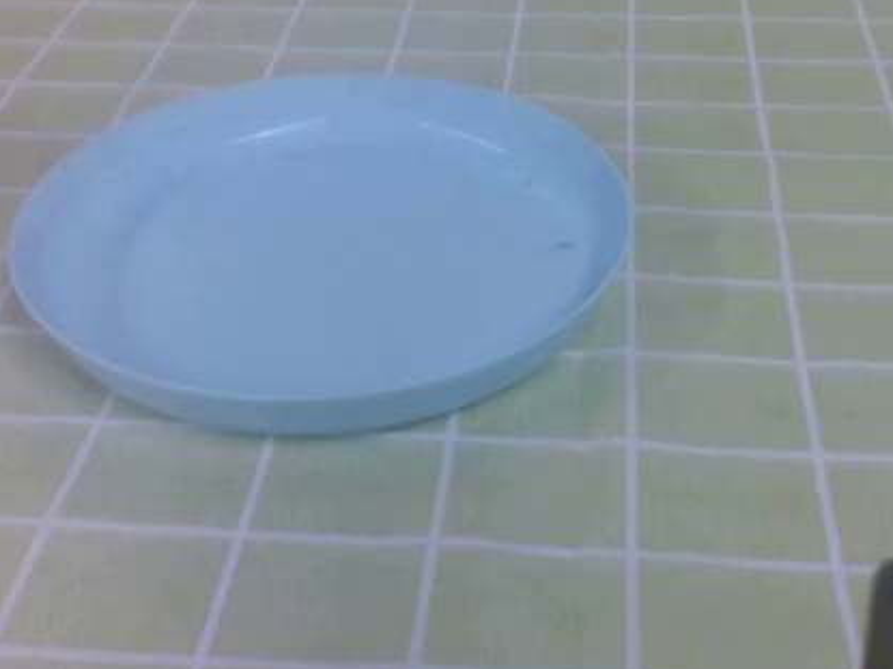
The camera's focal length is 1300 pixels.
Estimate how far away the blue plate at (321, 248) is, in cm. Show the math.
True size ≈ 18.9 cm
Edge pixels: (9, 270), (626, 242)
Size in pixels = √((626 − 9)² + (270 − 242)²) = 618 px
Depth = focal length × true size / size in pixels = 1300 × 18.9 / 618 = 39.8 cm
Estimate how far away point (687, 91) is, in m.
0.524
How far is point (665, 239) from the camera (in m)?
0.439
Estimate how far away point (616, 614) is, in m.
0.311
